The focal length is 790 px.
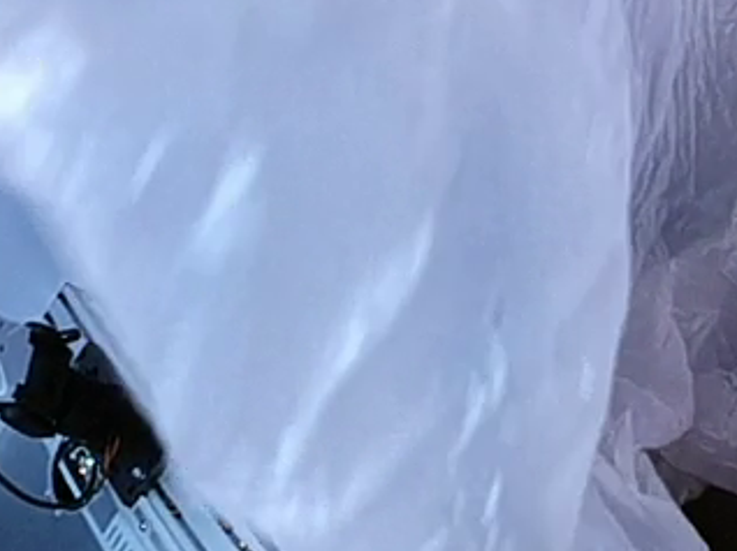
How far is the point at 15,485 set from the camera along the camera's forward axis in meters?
0.767

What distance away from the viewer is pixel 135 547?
0.632 m

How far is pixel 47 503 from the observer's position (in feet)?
2.370

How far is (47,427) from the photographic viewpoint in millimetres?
650

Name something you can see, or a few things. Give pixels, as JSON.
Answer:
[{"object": "bag", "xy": [434, 107]}]

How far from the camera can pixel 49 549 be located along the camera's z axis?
0.696 m

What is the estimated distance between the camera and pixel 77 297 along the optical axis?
84.7 centimetres
